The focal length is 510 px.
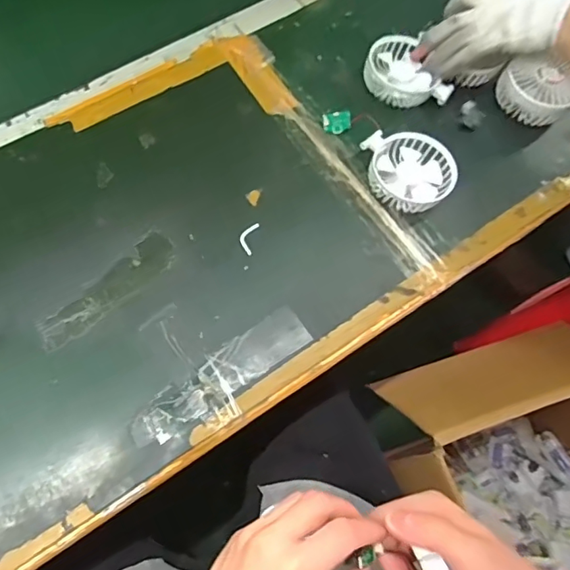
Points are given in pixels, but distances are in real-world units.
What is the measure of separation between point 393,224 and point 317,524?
1.169 ft

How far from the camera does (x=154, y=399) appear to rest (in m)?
0.472

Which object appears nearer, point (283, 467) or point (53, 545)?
point (53, 545)

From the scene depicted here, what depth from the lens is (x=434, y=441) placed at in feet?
2.349

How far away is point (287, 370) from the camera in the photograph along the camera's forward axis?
504mm

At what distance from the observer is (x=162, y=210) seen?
0.548 m

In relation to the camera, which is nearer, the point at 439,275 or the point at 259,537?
the point at 259,537

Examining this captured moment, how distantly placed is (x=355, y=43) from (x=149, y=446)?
0.539 metres

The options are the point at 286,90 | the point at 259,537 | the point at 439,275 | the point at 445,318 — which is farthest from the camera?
the point at 445,318

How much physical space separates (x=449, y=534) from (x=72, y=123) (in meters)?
0.541

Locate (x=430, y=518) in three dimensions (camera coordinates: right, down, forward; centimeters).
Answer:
(8.8, 14.7, 33.7)

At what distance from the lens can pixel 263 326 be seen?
520 mm

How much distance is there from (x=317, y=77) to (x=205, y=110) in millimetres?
154

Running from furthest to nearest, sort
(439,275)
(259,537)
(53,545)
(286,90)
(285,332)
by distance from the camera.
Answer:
(286,90) → (439,275) → (285,332) → (53,545) → (259,537)

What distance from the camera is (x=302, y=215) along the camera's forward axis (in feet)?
1.886

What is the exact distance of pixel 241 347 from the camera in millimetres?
507

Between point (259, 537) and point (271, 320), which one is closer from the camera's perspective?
point (259, 537)

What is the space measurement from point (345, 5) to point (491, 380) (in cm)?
65.4

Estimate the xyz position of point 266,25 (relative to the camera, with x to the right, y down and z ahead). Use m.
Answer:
(-0.028, -0.333, 0.668)

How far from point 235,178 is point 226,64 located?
162 mm

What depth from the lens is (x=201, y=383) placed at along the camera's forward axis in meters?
0.485

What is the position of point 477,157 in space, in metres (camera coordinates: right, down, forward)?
(0.223, -0.151, 0.662)

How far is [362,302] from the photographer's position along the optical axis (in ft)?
1.825
